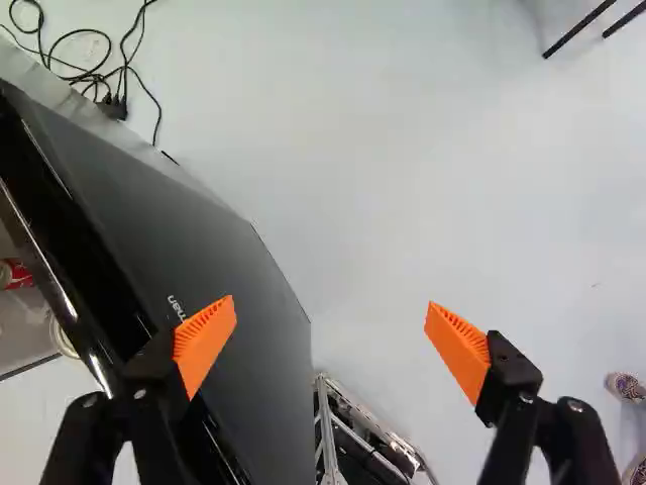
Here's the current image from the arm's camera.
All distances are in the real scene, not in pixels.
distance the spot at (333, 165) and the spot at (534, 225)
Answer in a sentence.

The real-world distance between the spot at (333, 165) and the spot at (534, 225) is approximately 0.960 meters.

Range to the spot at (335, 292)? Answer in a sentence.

The camera is separated from the spot at (335, 292) by 0.987 meters.

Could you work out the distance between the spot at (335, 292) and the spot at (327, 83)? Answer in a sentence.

The distance separating the spot at (335, 292) and the spot at (327, 83) is roughly 0.873 meters.

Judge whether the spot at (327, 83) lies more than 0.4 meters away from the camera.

yes

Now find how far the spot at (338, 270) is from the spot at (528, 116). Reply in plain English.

Straight-line distance, the spot at (528, 116) to the spot at (338, 270): 1.137 meters.

